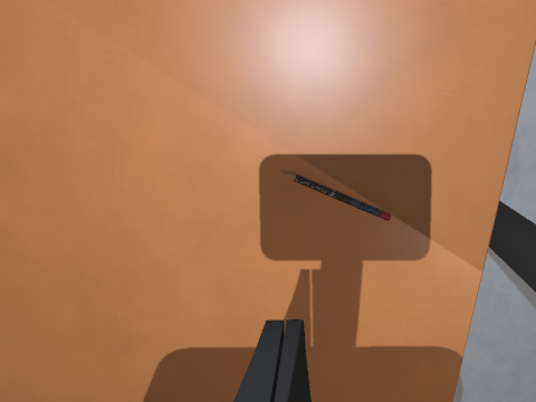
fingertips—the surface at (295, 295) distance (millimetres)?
Approximately 316 millimetres
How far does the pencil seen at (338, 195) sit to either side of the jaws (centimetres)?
2.9 centimetres right
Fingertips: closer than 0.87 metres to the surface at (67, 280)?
Yes
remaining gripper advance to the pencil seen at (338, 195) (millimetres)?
Approximately 277 millimetres
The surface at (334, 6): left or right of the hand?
Right
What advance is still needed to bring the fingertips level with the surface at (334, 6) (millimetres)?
Approximately 284 millimetres
